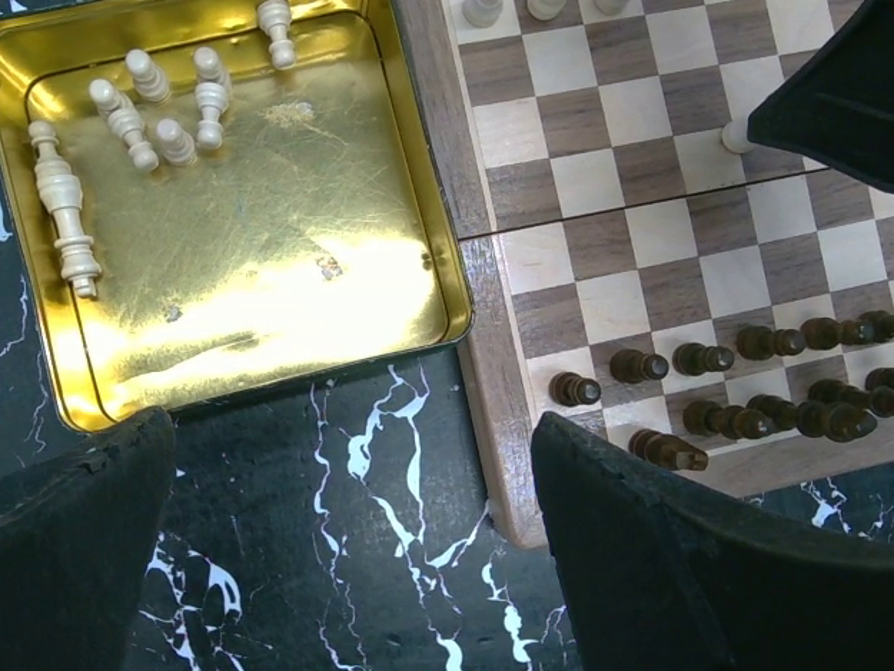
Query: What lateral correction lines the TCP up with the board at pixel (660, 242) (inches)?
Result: For the board at pixel (660, 242): 5.6in right.
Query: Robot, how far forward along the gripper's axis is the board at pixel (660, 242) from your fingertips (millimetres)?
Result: Close to 139mm.
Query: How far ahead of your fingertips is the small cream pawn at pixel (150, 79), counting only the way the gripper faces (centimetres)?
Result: About 18.6cm along the axis.
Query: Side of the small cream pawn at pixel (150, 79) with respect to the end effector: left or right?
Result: Left, as far as I can tell.
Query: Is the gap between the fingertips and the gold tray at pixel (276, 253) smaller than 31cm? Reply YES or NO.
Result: YES
